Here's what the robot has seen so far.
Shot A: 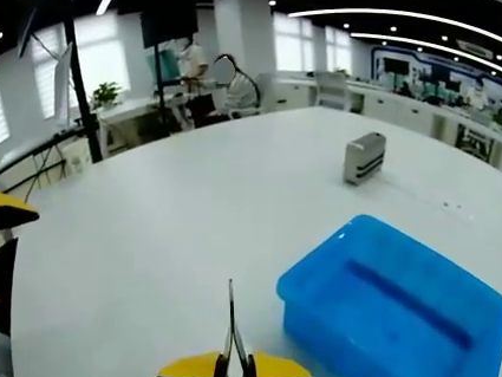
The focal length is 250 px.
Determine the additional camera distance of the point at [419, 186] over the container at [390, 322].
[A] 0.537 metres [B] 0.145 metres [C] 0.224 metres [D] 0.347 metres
C
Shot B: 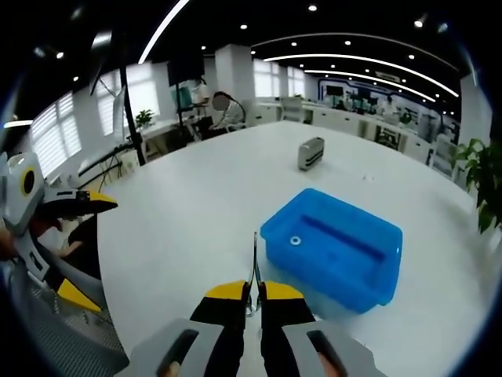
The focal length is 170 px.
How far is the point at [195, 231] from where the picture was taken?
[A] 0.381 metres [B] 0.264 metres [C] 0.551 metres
B
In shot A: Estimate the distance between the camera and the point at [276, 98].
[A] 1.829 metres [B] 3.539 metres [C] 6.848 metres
B
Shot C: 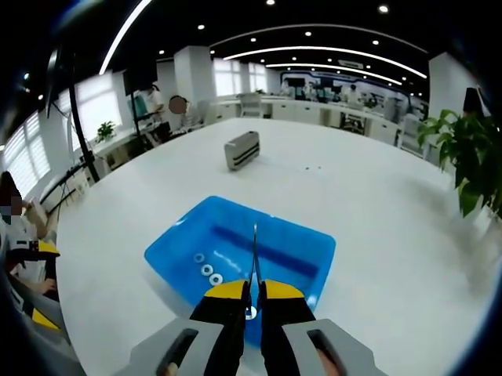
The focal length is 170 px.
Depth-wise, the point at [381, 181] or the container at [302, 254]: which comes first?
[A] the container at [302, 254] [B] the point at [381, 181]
A
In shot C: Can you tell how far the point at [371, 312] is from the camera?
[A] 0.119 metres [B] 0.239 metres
A
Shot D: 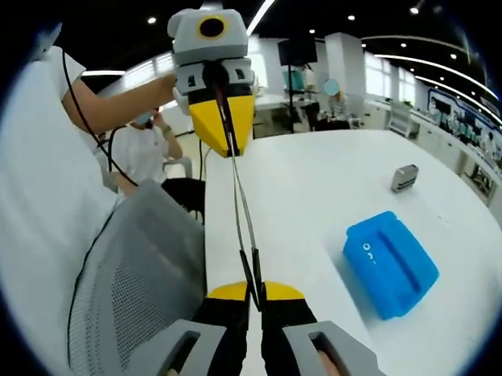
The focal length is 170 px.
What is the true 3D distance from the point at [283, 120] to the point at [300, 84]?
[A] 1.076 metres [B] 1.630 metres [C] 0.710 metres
A
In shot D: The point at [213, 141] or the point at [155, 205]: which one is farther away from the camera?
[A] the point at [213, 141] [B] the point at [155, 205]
B
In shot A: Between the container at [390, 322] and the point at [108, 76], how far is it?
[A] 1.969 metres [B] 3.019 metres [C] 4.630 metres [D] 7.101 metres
C
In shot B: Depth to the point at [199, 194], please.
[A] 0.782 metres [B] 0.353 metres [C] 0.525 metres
B
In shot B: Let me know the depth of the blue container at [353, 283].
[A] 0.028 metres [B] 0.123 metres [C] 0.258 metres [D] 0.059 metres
B
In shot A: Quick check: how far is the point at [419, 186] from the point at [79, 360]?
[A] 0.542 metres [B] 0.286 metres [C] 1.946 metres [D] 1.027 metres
A
